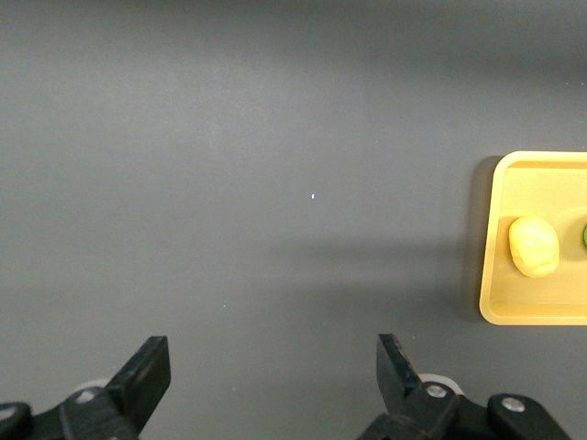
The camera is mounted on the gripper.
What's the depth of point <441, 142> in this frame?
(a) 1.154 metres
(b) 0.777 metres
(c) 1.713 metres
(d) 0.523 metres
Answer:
d
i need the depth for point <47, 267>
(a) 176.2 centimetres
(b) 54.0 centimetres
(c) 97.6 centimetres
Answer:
b
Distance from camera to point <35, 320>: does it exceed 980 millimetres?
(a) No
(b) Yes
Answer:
a
